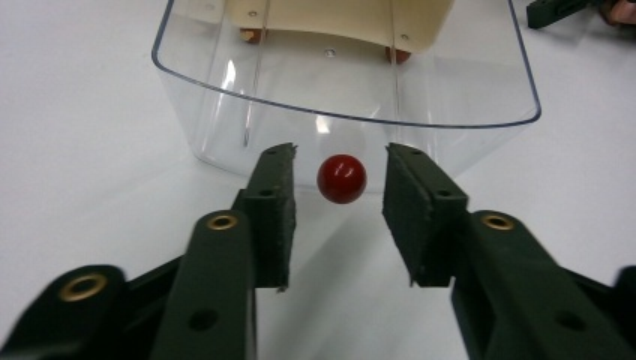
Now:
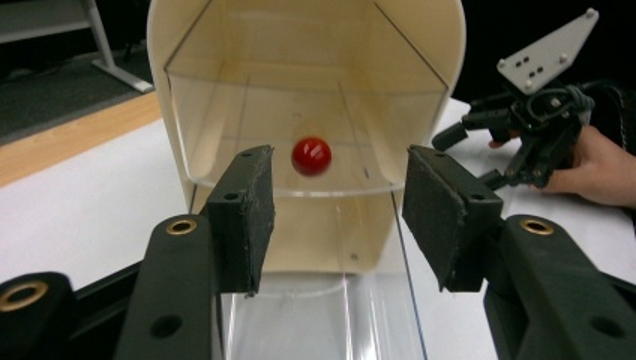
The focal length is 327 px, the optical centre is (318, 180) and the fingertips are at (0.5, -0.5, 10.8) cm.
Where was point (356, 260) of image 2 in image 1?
[407, 39]
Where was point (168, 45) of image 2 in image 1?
out of view
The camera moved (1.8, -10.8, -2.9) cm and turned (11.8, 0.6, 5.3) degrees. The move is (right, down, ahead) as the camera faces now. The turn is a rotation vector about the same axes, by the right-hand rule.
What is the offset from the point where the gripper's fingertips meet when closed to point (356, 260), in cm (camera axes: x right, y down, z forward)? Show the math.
Same point in image 1: (407, 39)
Lens distortion: small
Corrected for the turn = (407, 39) rotated by (-11.8, -0.6, -5.3) degrees = (388, 107)
Disparity in y = 107 - 260 = -153 px
Pixels from centre = 107 - 180 = -73 px
Depth = (focal length * move down - pixels from centre * move ahead) / disparity = (327 * (-10.8) - (-73) * (-2.9)) / (-153) = (-3531.6 - 211.7) / (-153) = -3743.3 / (-153) = 24.5 cm
Right of the camera = (x - centre x) * depth / focal length = (356 - 318) * 24.5 / 327 = 2.8 cm
Down from the camera = (y - centre y) * depth / focal length = (260 - 180) * 24.5 / 327 = 6.0 cm
Offset = (right, down, depth) - fingertips = (2.8, 6.0, 24.5) - (0.5, -0.5, 10.8) = (2.3, 6.5, 13.7) cm
Would closing now pinch that exact spot? no
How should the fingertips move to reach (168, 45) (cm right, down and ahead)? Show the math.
Same point in image 1: out of view, so can't triangulate
Depth by eye: about 13.5 cm
Right of the camera = (x - centre x) * depth / focal length = (168 - 318) * 13.5 / 327 = -6.2 cm
Down from the camera = (y - centre y) * depth / focal length = (45 - 180) * 13.5 / 327 = -5.6 cm
Offset = (right, down, depth) - fingertips = (-6.2, -5.6, 13.5) - (0.5, -0.5, 10.8) = (-6.7, -5.1, 2.7) cm
Would closing now pinch that exact spot? no
